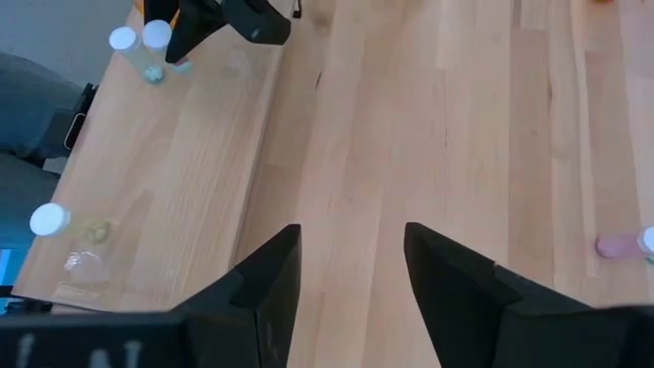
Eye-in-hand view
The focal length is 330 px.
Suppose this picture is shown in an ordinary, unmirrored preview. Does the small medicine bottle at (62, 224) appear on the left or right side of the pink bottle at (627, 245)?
left
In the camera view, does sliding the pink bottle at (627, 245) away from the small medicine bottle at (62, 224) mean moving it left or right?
right
